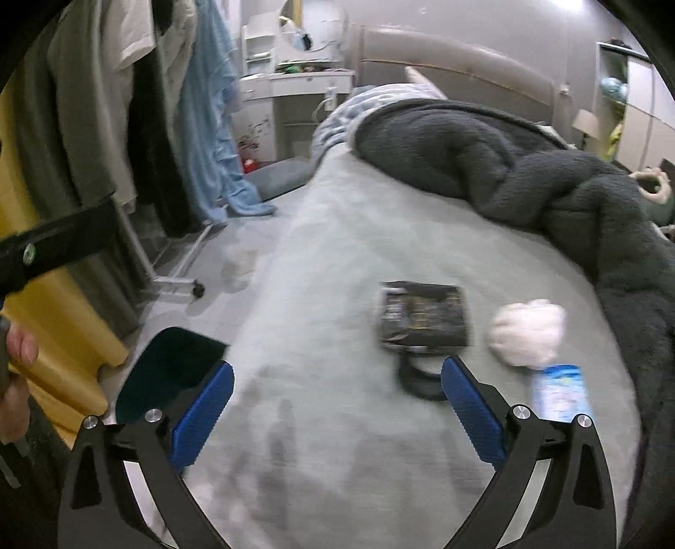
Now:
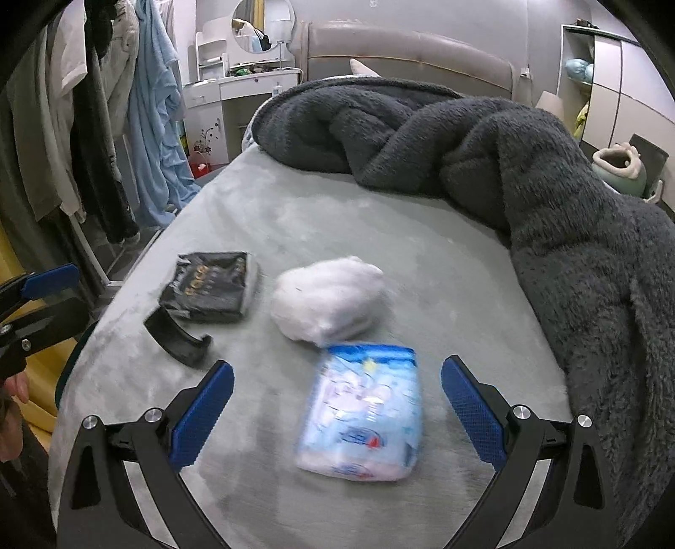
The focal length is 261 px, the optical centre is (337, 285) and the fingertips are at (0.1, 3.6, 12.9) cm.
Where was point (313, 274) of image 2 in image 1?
[542, 316]
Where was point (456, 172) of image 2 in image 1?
[562, 217]
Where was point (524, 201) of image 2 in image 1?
[615, 254]
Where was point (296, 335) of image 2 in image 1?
[526, 362]
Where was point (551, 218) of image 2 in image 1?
[632, 270]
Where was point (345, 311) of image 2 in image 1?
[561, 344]
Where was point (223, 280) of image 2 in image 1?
[449, 314]
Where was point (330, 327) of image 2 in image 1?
[554, 356]
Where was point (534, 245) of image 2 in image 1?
[616, 287]
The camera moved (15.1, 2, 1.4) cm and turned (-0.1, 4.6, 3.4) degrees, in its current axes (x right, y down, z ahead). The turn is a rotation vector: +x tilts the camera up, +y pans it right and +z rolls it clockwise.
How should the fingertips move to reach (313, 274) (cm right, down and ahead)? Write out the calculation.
Same point in image 1: (542, 316)
Lens distortion: too large to triangulate
Depth ≈ 14.5 cm
Right of the camera = (x − centre x) × depth ÷ focal length = (313 − 337) × 14.5 ÷ 261 = -1.3 cm
Down from the camera = (y − centre y) × depth ÷ focal length = (274 − 285) × 14.5 ÷ 261 = -0.6 cm
Offset = (right, down, depth) − fingertips = (-1.3, -0.6, 14.5) − (0.1, 3.6, 12.9) = (-1.4, -4.2, 1.6) cm
Between the fingers? no
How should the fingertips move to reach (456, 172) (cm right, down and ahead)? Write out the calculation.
Same point in image 1: (562, 217)
Lens distortion: too large to triangulate
Depth ≈ 26.3 cm
Right of the camera ≈ 14.1 cm
Down from the camera ≈ -13.3 cm
Offset = (right, down, depth) − fingertips = (14.1, -13.3, 26.3) − (0.1, 3.6, 12.9) = (14.0, -16.9, 13.4) cm
Between the fingers? no
